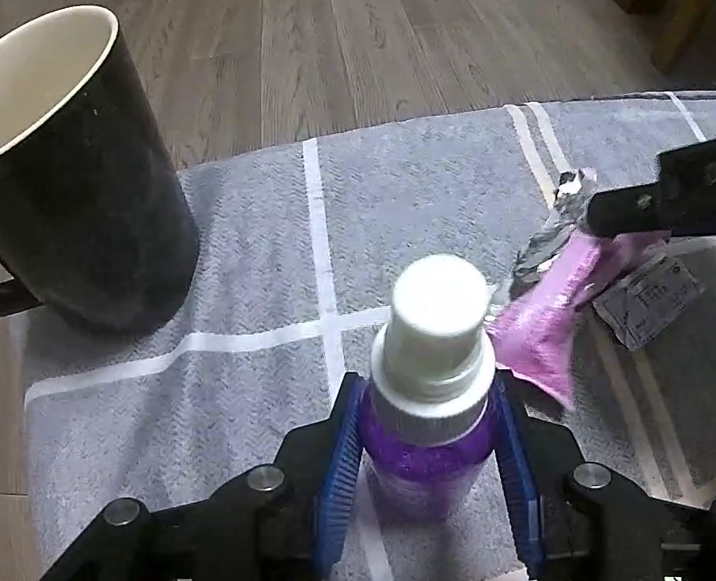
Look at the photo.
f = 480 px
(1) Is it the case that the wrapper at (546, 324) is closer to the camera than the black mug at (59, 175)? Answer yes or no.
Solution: no
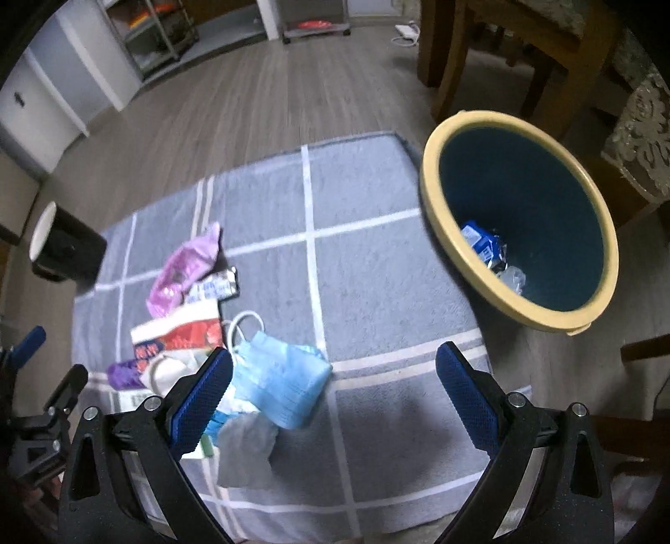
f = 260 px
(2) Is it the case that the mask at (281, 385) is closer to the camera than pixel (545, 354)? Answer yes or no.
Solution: yes
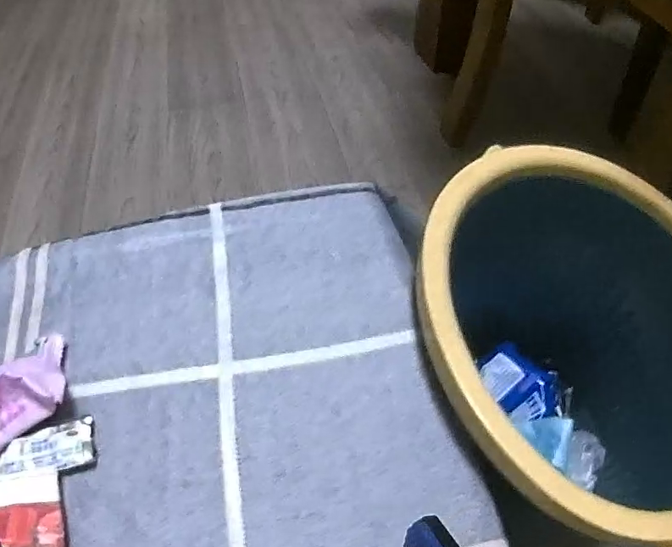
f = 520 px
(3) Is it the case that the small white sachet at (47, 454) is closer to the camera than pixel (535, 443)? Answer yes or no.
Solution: yes
